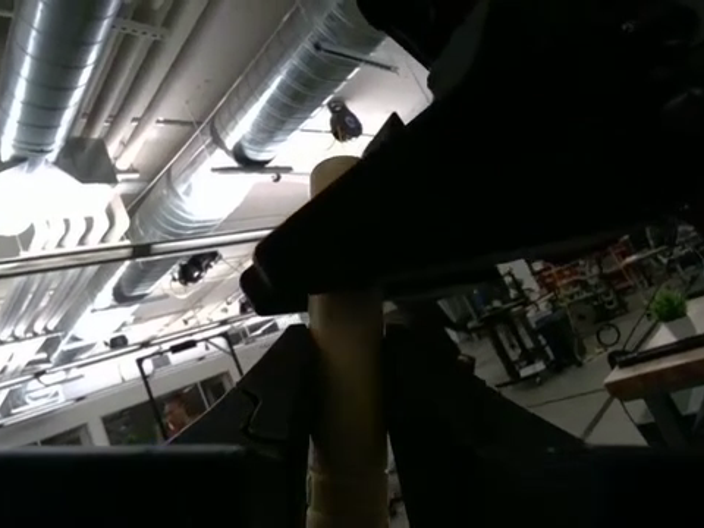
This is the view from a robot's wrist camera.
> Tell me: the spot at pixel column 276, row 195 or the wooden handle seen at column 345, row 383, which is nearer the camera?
the wooden handle seen at column 345, row 383
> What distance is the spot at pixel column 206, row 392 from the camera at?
4.04 meters
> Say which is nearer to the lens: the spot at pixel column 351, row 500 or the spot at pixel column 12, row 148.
the spot at pixel column 351, row 500
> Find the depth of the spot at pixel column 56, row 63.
1.50 meters
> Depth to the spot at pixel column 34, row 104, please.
1.61 meters
